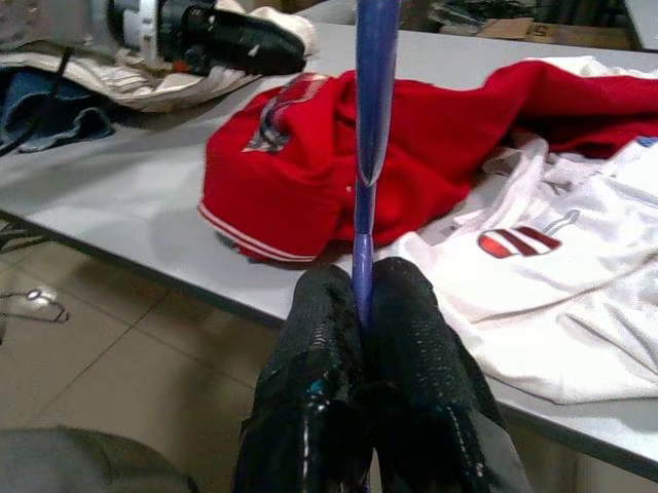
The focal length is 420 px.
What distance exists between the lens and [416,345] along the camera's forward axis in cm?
6.5

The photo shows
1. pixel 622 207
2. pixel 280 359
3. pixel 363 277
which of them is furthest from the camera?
pixel 622 207

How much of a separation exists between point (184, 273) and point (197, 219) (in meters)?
0.07

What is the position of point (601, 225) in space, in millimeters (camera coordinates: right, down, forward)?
(174, -11, 266)

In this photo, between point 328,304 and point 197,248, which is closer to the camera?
point 328,304

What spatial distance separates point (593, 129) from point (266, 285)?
29.8 centimetres

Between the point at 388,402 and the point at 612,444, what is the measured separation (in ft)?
0.62

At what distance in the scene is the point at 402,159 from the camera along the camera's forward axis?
0.28 m

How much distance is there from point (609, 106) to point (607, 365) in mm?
218

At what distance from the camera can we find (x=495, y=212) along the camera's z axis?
11.58 inches

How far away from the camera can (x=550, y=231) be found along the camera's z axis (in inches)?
10.69

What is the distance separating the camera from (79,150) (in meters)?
0.44

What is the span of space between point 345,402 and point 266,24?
1.085 ft

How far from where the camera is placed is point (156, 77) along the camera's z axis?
50.2 centimetres

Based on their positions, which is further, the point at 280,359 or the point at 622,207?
the point at 622,207

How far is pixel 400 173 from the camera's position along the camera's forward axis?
0.28 meters

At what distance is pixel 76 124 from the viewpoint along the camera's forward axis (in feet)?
1.49

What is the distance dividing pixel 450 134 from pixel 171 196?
0.23 meters

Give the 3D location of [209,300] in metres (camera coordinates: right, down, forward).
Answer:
(-0.077, 0.038, 0.277)

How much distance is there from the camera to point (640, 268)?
24.2cm

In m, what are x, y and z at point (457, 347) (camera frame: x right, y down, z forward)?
(0.021, 0.017, 0.067)

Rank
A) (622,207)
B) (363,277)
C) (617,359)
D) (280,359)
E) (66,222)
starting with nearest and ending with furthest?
(280,359)
(363,277)
(617,359)
(622,207)
(66,222)
